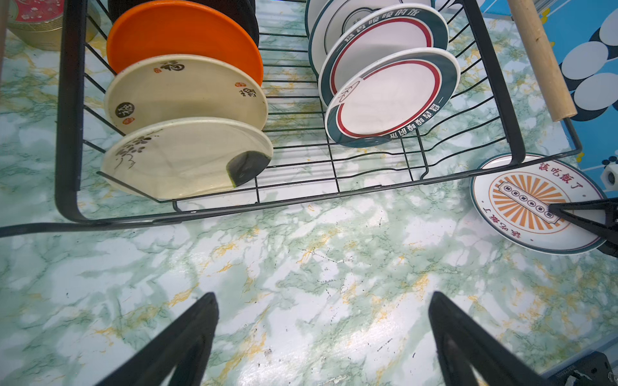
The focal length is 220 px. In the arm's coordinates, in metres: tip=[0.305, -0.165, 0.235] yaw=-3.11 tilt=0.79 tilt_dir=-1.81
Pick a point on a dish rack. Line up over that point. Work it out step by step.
Dish rack: at (331, 172)
Going straight down, the gripper lands at: (278, 265)
Error right in the picture ≈ 0.078 m
Error up in the picture ≈ 0.132 m
Picture right, in the arm's axes = (cos(yaw), sin(yaw)) = (cos(-3.11), sin(-3.11)) = (-1.000, -0.032)
Picture up, in the arm's axes = (-sin(yaw), cos(yaw)) = (0.032, -1.000)
Move = error right · picture right + error up · picture up = 0.078 · (-1.000, -0.032) + 0.132 · (0.032, -1.000) = (-0.074, -0.134) m
Goal = tip + move = (0.305, -0.165) + (-0.074, -0.134) = (0.231, -0.299) m
Length of the move = √((-0.074)² + (-0.134)²) = 0.153 m
Lined up before moving (within 0.02 m)? 0.153 ≥ 0.02, so no
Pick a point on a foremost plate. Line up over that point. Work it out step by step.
Foremost plate: at (402, 89)
Going straight down, the gripper lands at: (278, 265)
Error right in the picture ≈ 0.142 m
Error up in the picture ≈ 0.209 m
Picture right, in the arm's axes = (cos(yaw), sin(yaw)) = (cos(-3.11), sin(-3.11)) = (-1.000, -0.032)
Picture up, in the arm's axes = (-sin(yaw), cos(yaw)) = (0.032, -1.000)
Move = error right · picture right + error up · picture up = 0.142 · (-1.000, -0.032) + 0.209 · (0.032, -1.000) = (-0.135, -0.214) m
Goal = tip + move = (0.305, -0.165) + (-0.135, -0.214) = (0.170, -0.379) m
Length of the move = √((-0.135)² + (-0.214)²) = 0.253 m
Lined up before moving (within 0.02 m)? 0.253 ≥ 0.02, so no
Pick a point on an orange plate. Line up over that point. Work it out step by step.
Orange plate: at (162, 27)
Going straight down, the gripper lands at: (278, 265)
Error right in the picture ≈ -0.129 m
Error up in the picture ≈ 0.206 m
Picture right, in the arm's axes = (cos(yaw), sin(yaw)) = (cos(-3.11), sin(-3.11)) = (-1.000, -0.032)
Picture up, in the arm's axes = (-sin(yaw), cos(yaw)) = (0.032, -1.000)
Move = error right · picture right + error up · picture up = -0.129 · (-1.000, -0.032) + 0.206 · (0.032, -1.000) = (0.136, -0.202) m
Goal = tip + move = (0.305, -0.165) + (0.136, -0.202) = (0.441, -0.367) m
Length of the move = √(0.136² + (-0.202)²) = 0.244 m
Lined up before moving (within 0.02 m)? 0.244 ≥ 0.02, so no
